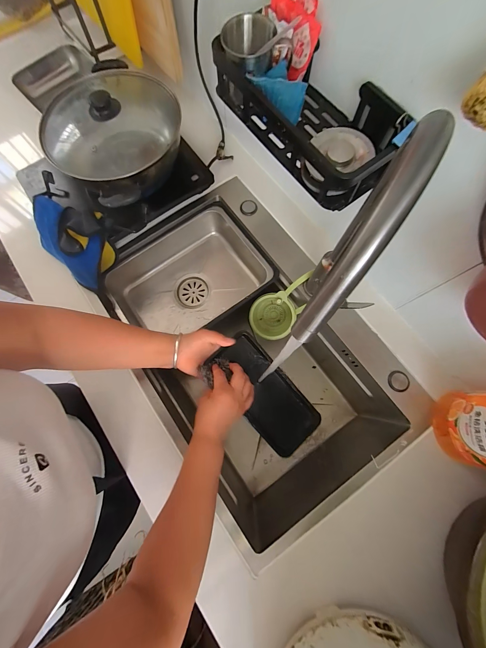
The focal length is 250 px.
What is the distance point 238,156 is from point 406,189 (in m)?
0.576

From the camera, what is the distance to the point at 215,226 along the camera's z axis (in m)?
0.649

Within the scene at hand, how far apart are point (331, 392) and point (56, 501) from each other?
0.598 m

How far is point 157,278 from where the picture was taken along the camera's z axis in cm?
66.3

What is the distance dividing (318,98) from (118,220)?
15.81 inches

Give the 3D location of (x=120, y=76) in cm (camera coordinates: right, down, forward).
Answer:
(-25.1, -50.0, 51.4)

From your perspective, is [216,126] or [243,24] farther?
[216,126]

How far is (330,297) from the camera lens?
192 millimetres

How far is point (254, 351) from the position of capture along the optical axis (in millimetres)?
515

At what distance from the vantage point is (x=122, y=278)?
1.962ft

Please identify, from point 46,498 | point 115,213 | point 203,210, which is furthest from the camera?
point 203,210

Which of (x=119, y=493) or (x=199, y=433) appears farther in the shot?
(x=119, y=493)

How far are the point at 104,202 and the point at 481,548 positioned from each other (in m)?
0.740

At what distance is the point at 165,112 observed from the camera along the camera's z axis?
0.518 metres

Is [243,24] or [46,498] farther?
[243,24]

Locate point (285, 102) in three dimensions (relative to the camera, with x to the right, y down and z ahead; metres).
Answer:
(0.055, -0.292, 0.343)

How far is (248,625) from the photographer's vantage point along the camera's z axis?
49.7cm

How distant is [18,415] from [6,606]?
0.143 m

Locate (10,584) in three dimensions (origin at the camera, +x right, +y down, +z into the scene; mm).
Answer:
(-165, 184, 172)

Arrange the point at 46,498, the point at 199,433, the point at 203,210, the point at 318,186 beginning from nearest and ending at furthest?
the point at 46,498
the point at 318,186
the point at 199,433
the point at 203,210

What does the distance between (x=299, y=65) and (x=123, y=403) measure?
0.640 metres

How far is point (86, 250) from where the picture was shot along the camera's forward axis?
49.0 cm

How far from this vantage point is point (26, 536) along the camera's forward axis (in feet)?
0.646
